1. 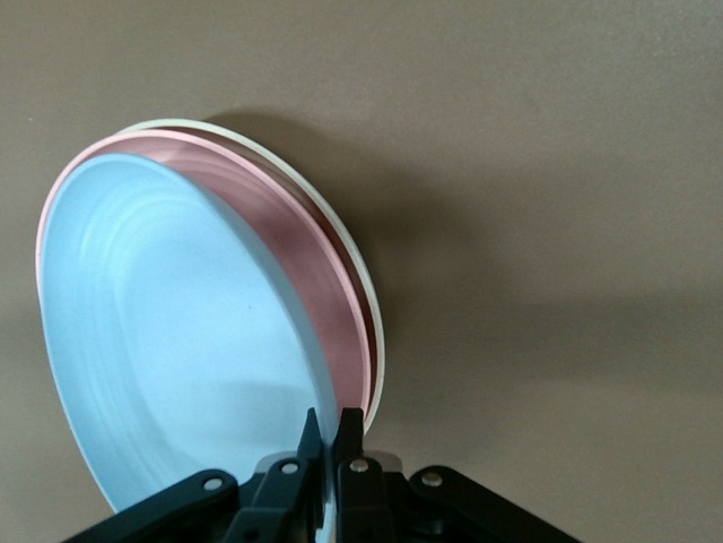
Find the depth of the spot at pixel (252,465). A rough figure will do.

The camera is 200mm from the spot at pixel (252,465).

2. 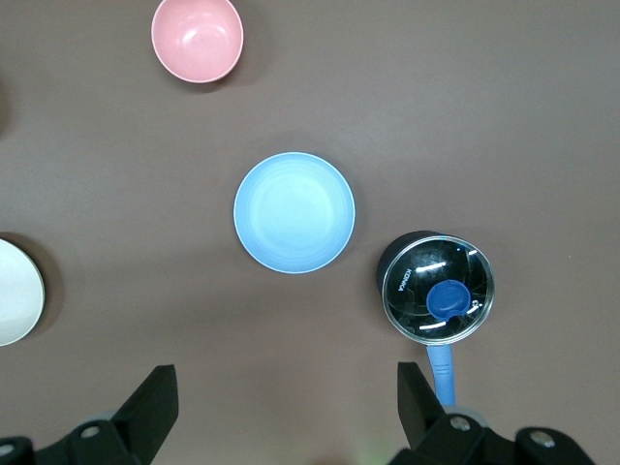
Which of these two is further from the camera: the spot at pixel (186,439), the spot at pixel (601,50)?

The spot at pixel (186,439).

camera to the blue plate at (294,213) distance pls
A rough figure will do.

The blue plate at (294,213) sits about 636mm away.

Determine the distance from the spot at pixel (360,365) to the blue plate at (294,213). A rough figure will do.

About 300mm, straight-line.

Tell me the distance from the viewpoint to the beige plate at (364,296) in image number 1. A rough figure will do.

It's about 182mm away.

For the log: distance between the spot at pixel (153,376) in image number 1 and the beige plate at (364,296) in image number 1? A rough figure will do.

Best guess: 121mm.

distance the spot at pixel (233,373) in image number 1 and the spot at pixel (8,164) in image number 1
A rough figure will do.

roughly 221mm

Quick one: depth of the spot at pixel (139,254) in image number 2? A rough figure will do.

Estimated at 653mm.

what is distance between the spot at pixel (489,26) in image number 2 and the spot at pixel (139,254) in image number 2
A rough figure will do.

roughly 694mm

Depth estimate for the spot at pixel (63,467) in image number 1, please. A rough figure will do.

That's 375mm.

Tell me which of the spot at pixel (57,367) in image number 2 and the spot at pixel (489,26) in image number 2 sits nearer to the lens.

Going with the spot at pixel (489,26) in image number 2.

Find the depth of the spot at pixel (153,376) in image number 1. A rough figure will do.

About 219mm from the camera.

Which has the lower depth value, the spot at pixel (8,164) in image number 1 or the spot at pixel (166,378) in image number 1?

The spot at pixel (166,378) in image number 1 is closer.

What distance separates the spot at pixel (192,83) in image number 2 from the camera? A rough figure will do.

About 613mm from the camera.

